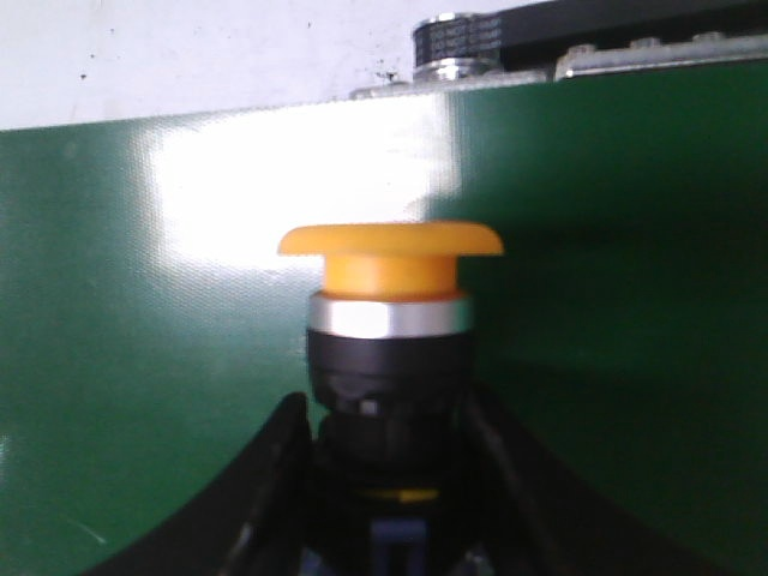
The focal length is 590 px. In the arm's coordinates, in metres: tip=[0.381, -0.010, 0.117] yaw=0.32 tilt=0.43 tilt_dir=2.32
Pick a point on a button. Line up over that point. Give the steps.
Button: pixel (390, 313)
Spot straight below the gripper: (395, 436)
Error right in the image ≈ 0.005 m
Error up in the image ≈ 0.026 m
Image right, in the arm's axes = (cos(yaw), sin(yaw)) = (cos(0.32), sin(0.32)) = (0.949, 0.315)
Image up, in the arm's axes = (-sin(yaw), cos(yaw)) = (-0.315, 0.949)
Move = error right × image right + error up × image up = 0.005 × (0.949, 0.315) + 0.026 × (-0.315, 0.949) = (-0.003, 0.026) m
Goal = tip + move = (0.381, -0.010) + (-0.003, 0.026) = (0.378, 0.016) m
Distance to move = √((-0.003)² + 0.026²) = 0.026 m
Lined up to begin with (within 0.02 m)? 0.026 ≥ 0.02, so no
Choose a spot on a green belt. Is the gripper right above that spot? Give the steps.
Green belt: pixel (144, 323)
Spot straight below the gripper: (395, 436)
Error right in the image ≈ -0.076 m
Error up in the image ≈ 0.021 m
Image right, in the arm's axes = (cos(yaw), sin(yaw)) = (cos(0.32), sin(0.32)) = (0.949, 0.315)
Image up, in the arm's axes = (-sin(yaw), cos(yaw)) = (-0.315, 0.949)
Move = error right × image right + error up × image up = -0.076 × (0.949, 0.315) + 0.021 × (-0.315, 0.949) = (-0.079, -0.004) m
Goal = tip + move = (0.381, -0.010) + (-0.079, -0.004) = (0.302, -0.014) m
Distance to move = √((-0.079)² + (-0.004)²) = 0.079 m
Lined up (within 0.02 m)? 0.079 ≥ 0.02, so no
